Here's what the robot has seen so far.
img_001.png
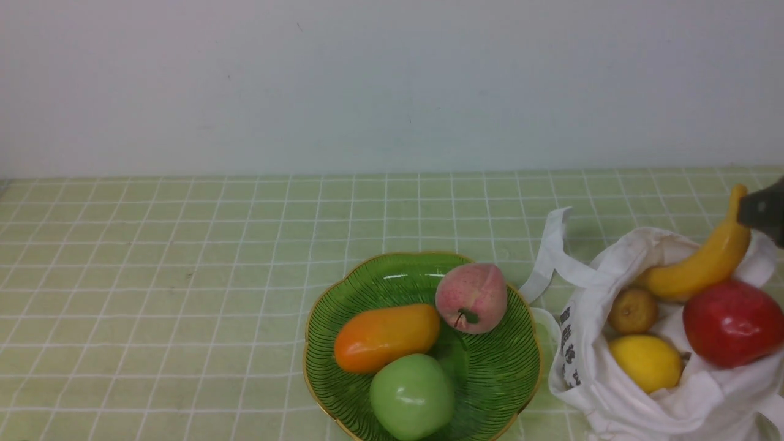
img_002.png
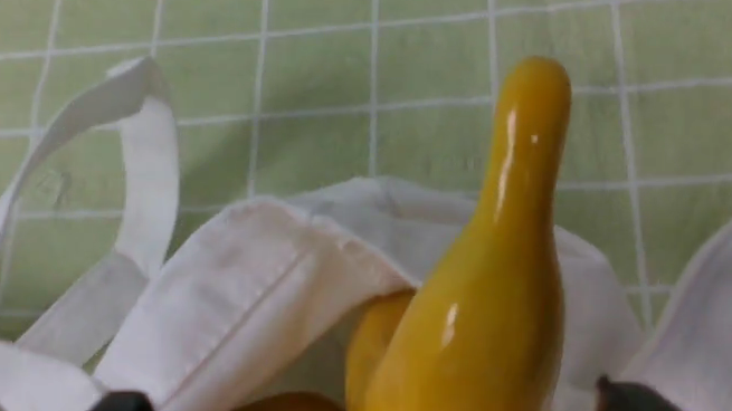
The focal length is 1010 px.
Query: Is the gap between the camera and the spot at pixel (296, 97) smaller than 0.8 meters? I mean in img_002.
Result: yes
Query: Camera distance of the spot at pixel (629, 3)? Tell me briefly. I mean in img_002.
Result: About 0.408 meters from the camera.
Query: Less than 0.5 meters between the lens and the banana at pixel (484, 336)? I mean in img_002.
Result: yes
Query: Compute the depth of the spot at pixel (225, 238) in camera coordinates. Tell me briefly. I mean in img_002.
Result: The camera is 0.264 meters from the spot at pixel (225, 238).
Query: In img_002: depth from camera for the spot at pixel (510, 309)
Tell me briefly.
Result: About 0.189 meters.
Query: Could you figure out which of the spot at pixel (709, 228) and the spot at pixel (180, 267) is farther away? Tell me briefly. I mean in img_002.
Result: the spot at pixel (709, 228)
